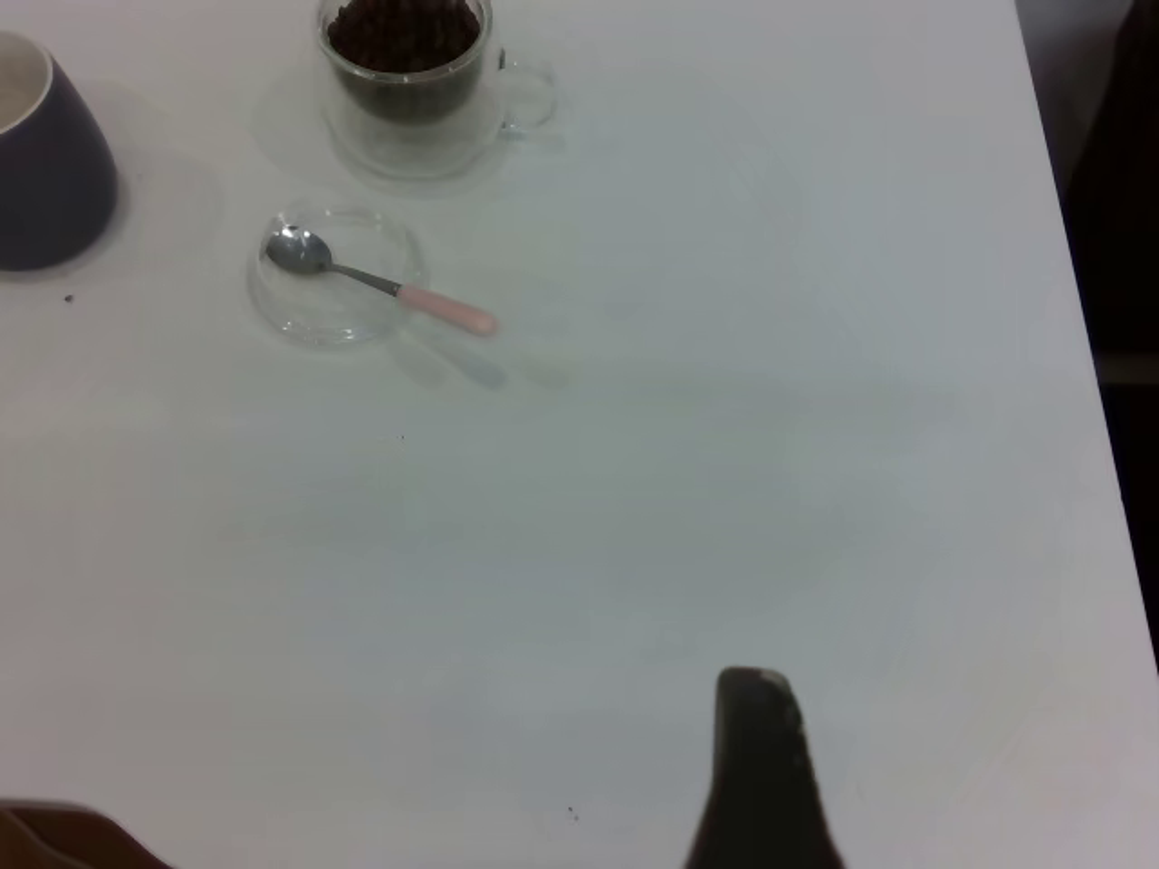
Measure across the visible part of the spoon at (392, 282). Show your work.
True size ≈ 12.0 cm
Edge pixels: (268, 240), (491, 315)
Apparent size = √((491 − 268)² + (315 − 240)²) = 235 px
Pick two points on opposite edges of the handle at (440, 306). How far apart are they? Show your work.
True size ≈ 4.9 cm
Edge pixels: (400, 289), (495, 329)
Apparent size = √((495 − 400)² + (329 − 289)²) = 103 px
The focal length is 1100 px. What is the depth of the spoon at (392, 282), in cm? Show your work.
Distance from the camera = focal length × true size / apparent size = 1100 × 12.0 / 235 = 56.2 cm
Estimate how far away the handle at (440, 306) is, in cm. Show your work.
Distance from the camera = focal length × true size / apparent size = 1100 × 4.9 / 103 = 52.3 cm
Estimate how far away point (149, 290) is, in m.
0.536
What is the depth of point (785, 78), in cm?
61.6
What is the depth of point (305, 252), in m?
0.549
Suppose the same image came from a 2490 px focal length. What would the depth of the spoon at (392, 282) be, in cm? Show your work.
Distance from the camera = focal length × true size / apparent size = 2490 × 12.0 / 235 = 127.1 cm
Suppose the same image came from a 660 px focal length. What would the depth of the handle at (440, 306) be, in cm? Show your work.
Distance from the camera = focal length × true size / apparent size = 660 × 4.9 / 103 = 31.4 cm
